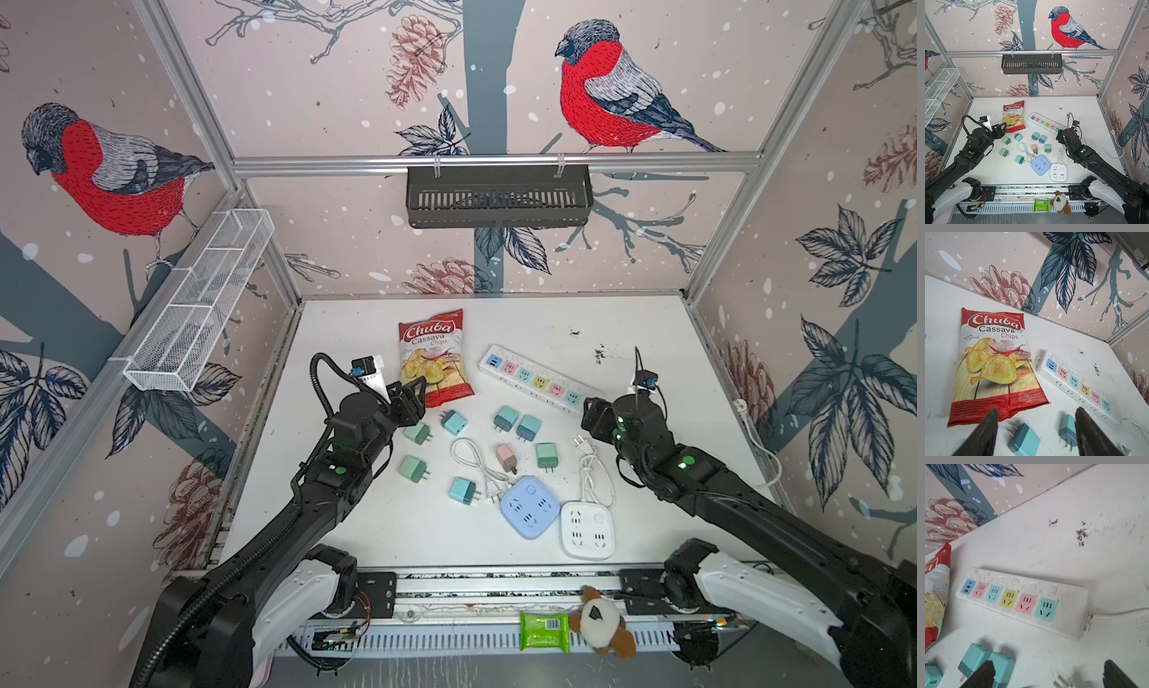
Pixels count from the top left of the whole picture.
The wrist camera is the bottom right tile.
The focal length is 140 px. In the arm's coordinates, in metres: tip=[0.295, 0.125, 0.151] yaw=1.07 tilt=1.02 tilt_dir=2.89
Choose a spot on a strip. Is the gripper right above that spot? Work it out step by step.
Strip: pixel (1022, 602)
Where the gripper would land: (1082, 668)
Error right in the picture ~ -0.091 m
Error up in the picture ~ 0.100 m
Picture right, in the arm's axes = (cos(yaw), sin(yaw)) = (cos(1.07), sin(1.07)) = (0.480, 0.877)
Picture up, in the arm's axes = (-sin(yaw), cos(yaw)) = (-0.877, 0.480)
Move = error right * picture right + error up * picture up = -0.091 * (0.480, 0.877) + 0.100 * (-0.877, 0.480) = (-0.131, -0.032) m
New position = tip + move = (0.295, 0.125) + (-0.131, -0.032) = (0.164, 0.093) m
Distance to move = sqrt((-0.131)**2 + (-0.032)**2) = 0.135 m
Lined up (within 0.02 m)? 0.135 >= 0.02, so no
